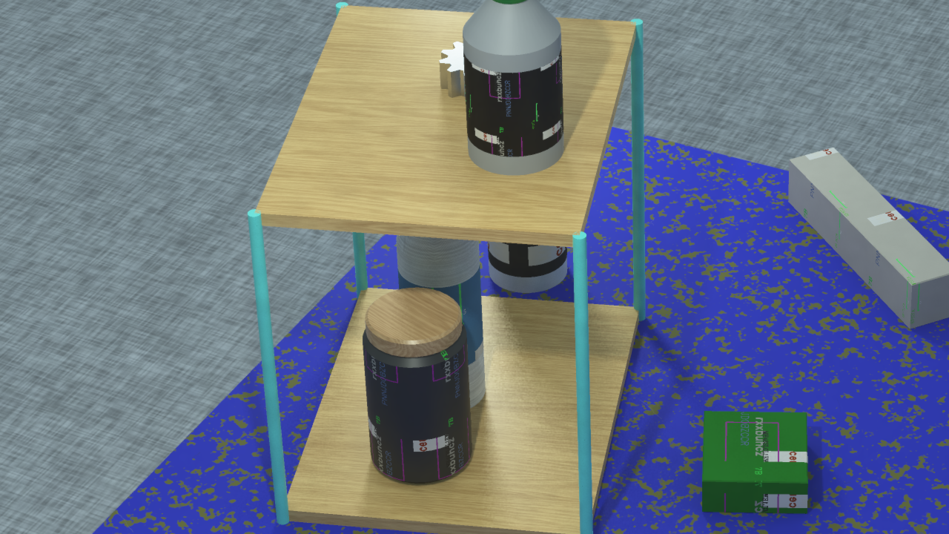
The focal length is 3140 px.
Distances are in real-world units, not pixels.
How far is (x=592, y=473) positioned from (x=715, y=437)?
0.09 m

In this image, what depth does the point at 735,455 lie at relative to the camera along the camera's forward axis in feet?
7.36

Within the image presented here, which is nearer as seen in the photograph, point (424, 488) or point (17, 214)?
point (424, 488)

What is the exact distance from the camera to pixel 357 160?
214.7cm

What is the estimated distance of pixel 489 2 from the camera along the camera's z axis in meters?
2.08

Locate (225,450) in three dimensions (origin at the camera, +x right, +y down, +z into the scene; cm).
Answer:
(-18.4, 13.6, 231.9)

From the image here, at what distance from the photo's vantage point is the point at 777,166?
404.5 cm

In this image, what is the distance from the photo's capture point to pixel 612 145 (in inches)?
104.02

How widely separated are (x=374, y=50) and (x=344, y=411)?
0.27 meters

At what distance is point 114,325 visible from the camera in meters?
3.81

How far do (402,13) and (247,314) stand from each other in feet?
5.08

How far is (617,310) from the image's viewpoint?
7.969ft

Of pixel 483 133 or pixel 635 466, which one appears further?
pixel 635 466

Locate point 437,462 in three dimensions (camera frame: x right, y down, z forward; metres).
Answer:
(-0.026, 0.140, 2.246)

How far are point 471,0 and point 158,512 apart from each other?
7.372 feet

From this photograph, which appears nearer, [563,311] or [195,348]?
[563,311]

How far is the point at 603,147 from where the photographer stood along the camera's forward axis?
214.9 centimetres
